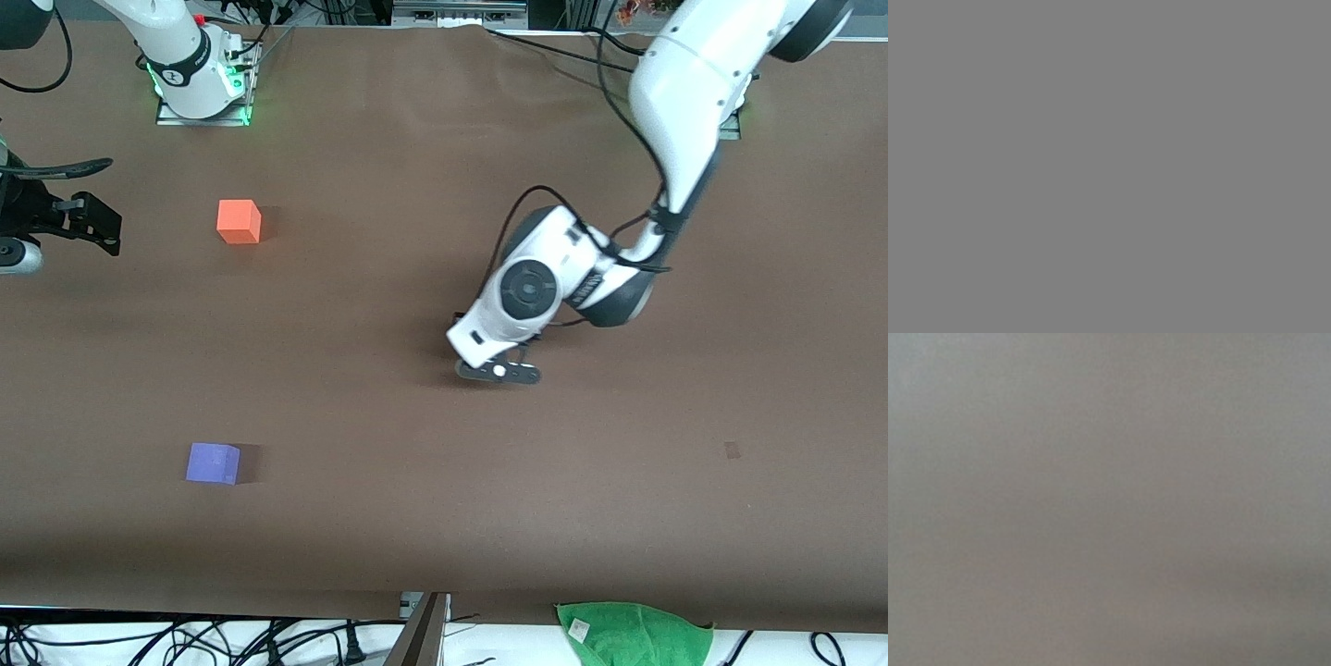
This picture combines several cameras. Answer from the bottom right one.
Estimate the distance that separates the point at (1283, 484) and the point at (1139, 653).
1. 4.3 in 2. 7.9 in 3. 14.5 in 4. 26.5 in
2
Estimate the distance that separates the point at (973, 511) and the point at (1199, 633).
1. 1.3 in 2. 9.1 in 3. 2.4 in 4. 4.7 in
2
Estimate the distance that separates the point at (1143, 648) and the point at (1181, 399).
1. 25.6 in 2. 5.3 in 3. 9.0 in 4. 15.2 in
3
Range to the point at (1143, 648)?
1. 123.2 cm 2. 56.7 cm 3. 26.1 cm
2
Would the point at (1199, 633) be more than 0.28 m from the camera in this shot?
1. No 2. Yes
2
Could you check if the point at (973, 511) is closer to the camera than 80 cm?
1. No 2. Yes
2
